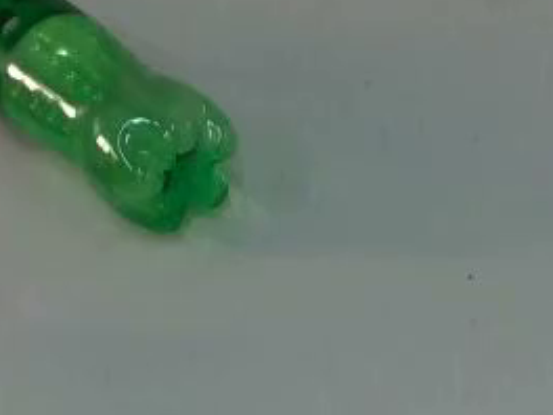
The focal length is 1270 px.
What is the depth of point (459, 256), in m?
0.540
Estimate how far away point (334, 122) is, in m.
0.599
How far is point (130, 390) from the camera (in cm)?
49.8
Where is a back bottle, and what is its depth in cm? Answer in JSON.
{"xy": [53, 76], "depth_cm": 54.2}
